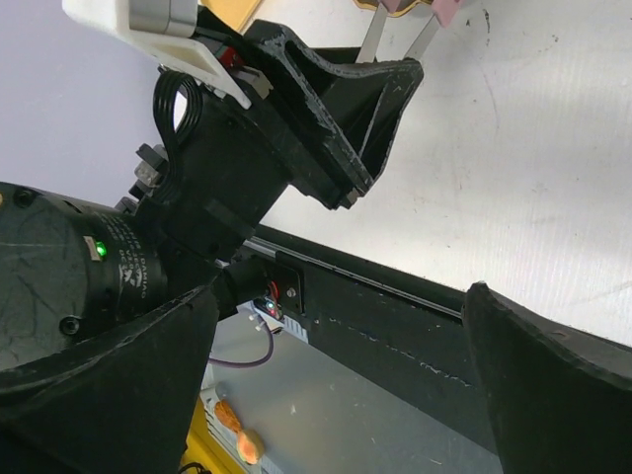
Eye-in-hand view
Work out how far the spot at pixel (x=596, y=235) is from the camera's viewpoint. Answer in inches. Estimated at 11.8 in.
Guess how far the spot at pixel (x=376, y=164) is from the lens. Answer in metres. It's 0.237 m away.
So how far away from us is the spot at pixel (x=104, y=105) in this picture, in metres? It's roughly 0.758 m from the lens.
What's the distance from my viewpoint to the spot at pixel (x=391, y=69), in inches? 8.8 in, roughly.
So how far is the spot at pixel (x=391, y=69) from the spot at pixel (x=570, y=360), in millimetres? About 184 mm apart.
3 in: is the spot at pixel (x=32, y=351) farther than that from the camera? Yes.
